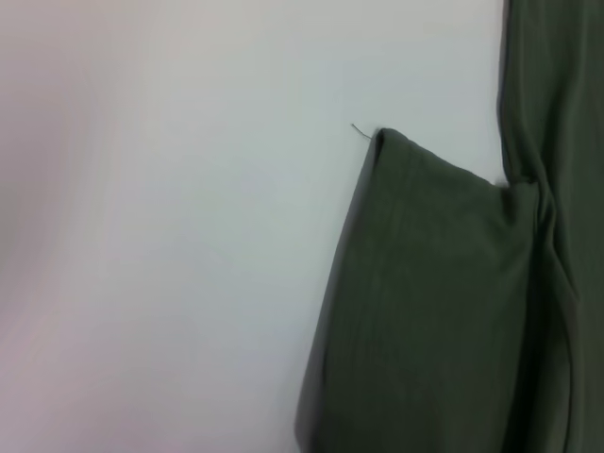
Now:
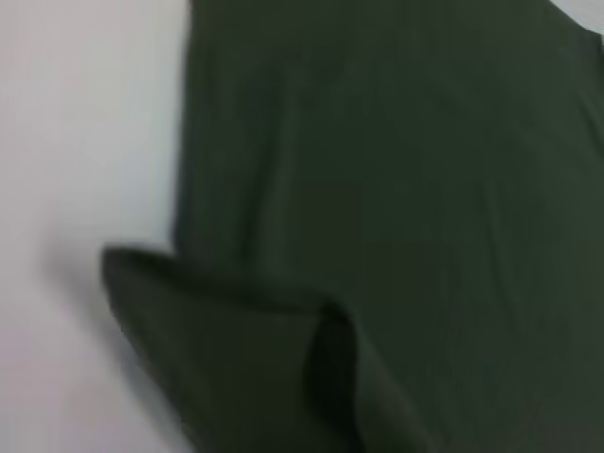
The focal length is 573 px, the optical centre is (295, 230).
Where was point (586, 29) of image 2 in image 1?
out of view
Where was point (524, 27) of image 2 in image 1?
out of view
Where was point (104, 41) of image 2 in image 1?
out of view
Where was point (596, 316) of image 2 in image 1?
out of view
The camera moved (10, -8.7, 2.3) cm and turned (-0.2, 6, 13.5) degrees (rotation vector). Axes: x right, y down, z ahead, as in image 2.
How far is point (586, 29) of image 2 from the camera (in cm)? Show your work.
In image 1: out of view, so can't triangulate
Depth ≈ 68.7 cm
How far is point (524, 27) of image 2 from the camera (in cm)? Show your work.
In image 1: out of view, so can't triangulate
Depth ≈ 58.4 cm
